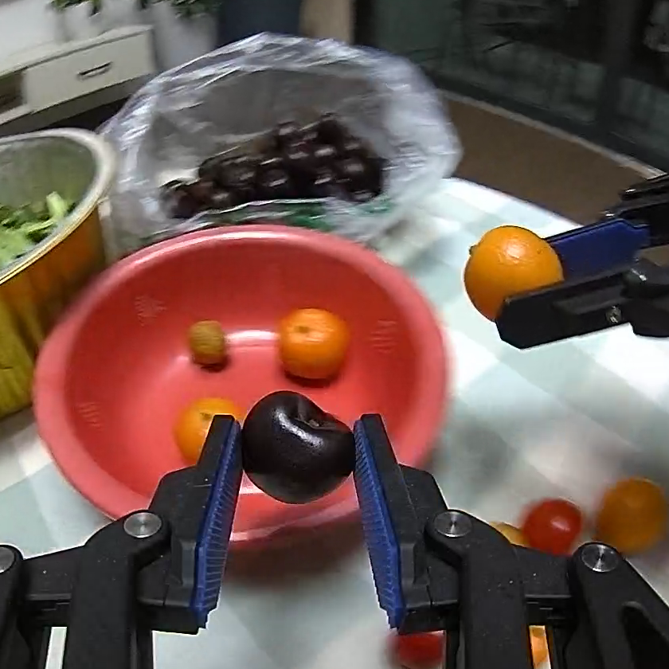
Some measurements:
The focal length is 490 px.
With a gradient filter shading the lower part of the frame, which of the orange at (510,270) or the dark cherry at (297,451) receives heavier shading? Answer in JSON.
Answer: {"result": "the dark cherry"}
From the camera's view, would pushing the dark cherry at (297,451) on its right side make it slide toward the orange at (510,270)? Answer in JSON.
Answer: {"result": "no"}
If the screen darkens row by row starting at the top, which of the orange at (510,270) or the dark cherry at (297,451) goes dark first? Answer in JSON.
Answer: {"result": "the orange"}
